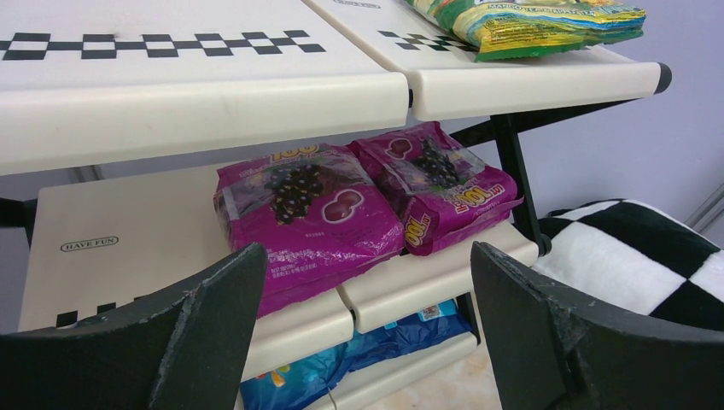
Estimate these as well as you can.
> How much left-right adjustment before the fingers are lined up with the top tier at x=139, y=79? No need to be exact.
Left 4 inches.
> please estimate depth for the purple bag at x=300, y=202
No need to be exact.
About 12 inches.
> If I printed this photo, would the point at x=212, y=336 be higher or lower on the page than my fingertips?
Lower.
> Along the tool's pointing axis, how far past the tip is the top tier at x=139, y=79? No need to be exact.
About 2 inches.
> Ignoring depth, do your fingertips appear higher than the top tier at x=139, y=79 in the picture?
No.
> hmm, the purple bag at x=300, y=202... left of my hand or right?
Left.
